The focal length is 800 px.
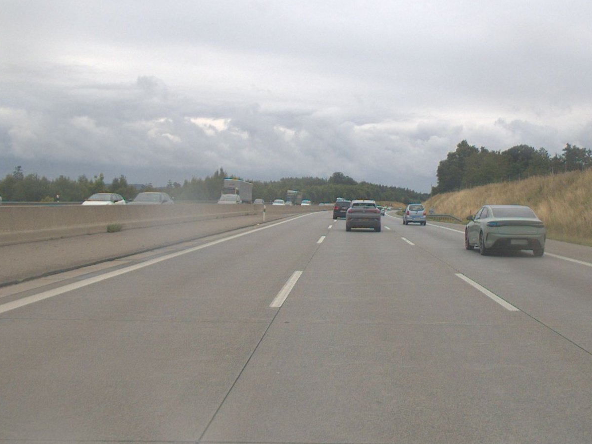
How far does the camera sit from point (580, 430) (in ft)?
17.6

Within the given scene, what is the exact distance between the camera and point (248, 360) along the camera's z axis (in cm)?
783

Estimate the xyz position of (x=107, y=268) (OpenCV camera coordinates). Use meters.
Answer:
(-4.10, 0.97, 17.87)

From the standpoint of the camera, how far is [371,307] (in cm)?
1161

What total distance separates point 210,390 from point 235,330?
3.10 metres

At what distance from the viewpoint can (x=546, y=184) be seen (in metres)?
66.6

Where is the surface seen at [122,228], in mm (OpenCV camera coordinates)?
(-6144, 217, 29076)

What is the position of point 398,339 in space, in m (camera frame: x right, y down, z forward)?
(1.14, 1.25, 8.91)

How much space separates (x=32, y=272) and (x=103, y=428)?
37.5 feet

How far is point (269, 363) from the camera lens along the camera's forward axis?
25.0 ft

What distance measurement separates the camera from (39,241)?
21.6 m

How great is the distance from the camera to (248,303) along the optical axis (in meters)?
11.9

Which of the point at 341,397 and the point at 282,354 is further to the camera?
the point at 282,354

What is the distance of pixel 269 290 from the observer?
13726 millimetres

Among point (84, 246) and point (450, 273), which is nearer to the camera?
point (450, 273)

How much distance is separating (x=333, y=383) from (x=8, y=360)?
10.5 feet

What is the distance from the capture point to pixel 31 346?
843 centimetres

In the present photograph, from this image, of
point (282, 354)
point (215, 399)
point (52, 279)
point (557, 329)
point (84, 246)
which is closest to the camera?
point (215, 399)

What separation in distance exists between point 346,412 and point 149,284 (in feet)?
29.7

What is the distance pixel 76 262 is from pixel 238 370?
40.0 ft

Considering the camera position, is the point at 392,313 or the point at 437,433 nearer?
the point at 437,433

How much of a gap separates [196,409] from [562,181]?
59.6m

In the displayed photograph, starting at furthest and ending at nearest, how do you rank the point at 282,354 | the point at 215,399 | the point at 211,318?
the point at 211,318 → the point at 282,354 → the point at 215,399
